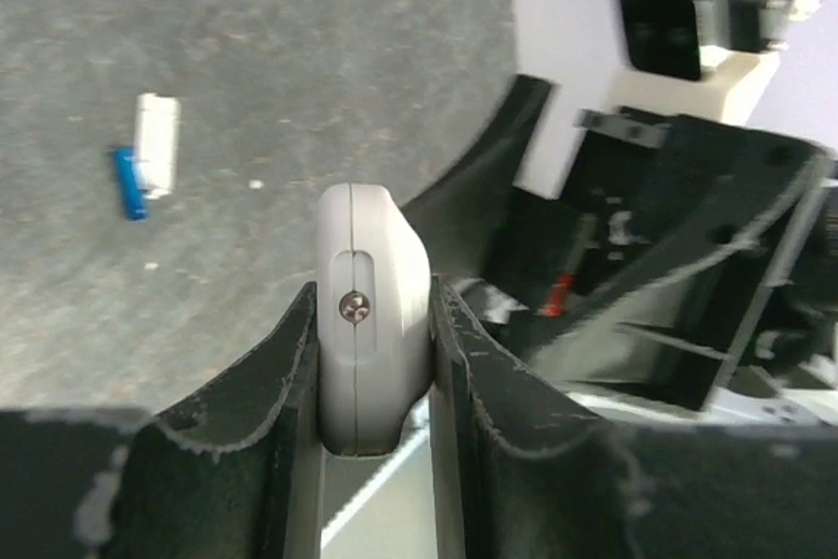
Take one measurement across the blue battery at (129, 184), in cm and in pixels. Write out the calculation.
Real size ≈ 4.3 cm
Endpoints: (122, 146), (137, 220)
Apparent size = √((137 - 122)² + (220 - 146)²) = 76 px
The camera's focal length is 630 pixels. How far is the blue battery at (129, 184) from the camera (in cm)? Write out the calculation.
Distance = focal length × real size / apparent size = 630 × 4.3 / 76 = 35.6 cm
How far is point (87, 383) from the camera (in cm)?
35.2
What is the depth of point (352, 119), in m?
0.532
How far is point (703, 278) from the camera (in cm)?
21.7
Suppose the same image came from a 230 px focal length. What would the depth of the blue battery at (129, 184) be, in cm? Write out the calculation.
Distance = focal length × real size / apparent size = 230 × 4.3 / 76 = 13.0 cm
